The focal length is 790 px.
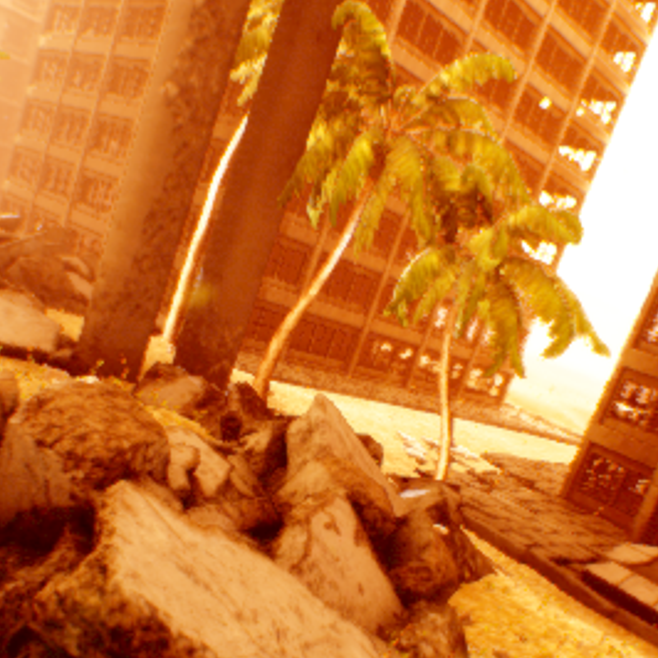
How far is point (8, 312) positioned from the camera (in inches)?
772

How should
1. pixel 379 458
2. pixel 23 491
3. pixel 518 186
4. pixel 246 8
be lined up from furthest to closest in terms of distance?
pixel 518 186 > pixel 246 8 > pixel 379 458 > pixel 23 491

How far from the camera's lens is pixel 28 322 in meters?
19.7

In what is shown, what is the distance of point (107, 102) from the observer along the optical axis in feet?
148

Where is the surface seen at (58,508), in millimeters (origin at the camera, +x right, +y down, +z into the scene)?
(-2592, 1751, 7343)

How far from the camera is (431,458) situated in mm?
28580

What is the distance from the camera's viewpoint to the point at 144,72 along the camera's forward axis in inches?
1847

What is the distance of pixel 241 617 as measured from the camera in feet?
18.7

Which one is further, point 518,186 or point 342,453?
point 518,186

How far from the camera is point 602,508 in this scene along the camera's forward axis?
2894cm

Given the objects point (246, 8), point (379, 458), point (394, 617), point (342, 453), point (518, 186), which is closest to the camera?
point (394, 617)

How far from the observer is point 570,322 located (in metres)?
18.5

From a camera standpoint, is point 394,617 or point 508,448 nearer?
point 394,617

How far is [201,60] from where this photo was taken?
1951 centimetres

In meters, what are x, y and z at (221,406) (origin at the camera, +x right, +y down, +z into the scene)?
(-2.50, 1.93, 18.20)

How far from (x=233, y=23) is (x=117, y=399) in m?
13.8

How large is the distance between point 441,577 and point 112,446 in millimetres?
5328

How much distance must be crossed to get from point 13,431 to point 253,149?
14.9 m

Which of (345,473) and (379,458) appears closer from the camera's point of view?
(345,473)

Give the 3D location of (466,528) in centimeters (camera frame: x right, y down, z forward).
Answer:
(373, 553, 2097)

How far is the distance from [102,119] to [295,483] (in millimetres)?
38652

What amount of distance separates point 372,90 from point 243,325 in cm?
700

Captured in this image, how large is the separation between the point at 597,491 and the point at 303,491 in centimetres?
2395
